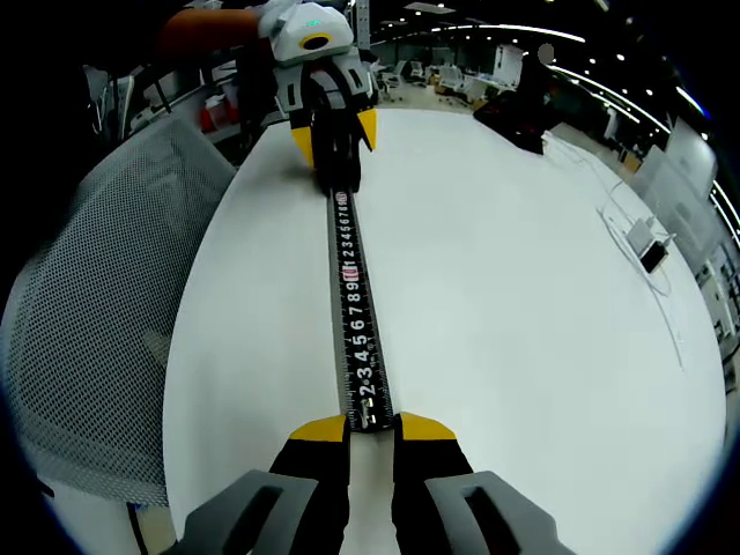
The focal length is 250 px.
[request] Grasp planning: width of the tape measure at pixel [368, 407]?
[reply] 2.3 centimeters.
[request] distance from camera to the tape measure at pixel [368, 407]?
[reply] 11.8 centimeters.
